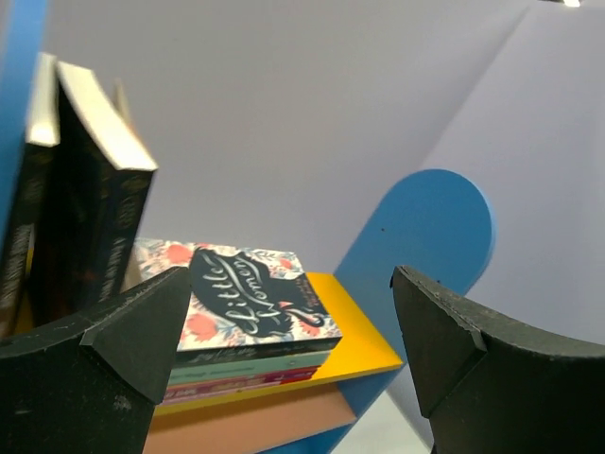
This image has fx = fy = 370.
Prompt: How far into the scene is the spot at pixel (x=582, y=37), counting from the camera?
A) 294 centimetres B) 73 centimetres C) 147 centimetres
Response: B) 73 centimetres

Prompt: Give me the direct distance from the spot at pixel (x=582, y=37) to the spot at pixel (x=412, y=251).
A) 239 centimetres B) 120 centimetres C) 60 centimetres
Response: C) 60 centimetres

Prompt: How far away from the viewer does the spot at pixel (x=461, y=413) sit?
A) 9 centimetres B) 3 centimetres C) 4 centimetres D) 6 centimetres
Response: A) 9 centimetres

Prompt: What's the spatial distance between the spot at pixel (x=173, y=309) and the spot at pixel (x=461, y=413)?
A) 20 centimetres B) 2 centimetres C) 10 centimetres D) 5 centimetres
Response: C) 10 centimetres

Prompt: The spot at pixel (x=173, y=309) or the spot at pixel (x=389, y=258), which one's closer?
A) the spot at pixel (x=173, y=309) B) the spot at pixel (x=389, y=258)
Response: A) the spot at pixel (x=173, y=309)

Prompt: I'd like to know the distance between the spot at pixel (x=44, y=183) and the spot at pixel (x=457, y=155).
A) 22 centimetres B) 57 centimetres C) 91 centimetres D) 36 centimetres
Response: C) 91 centimetres

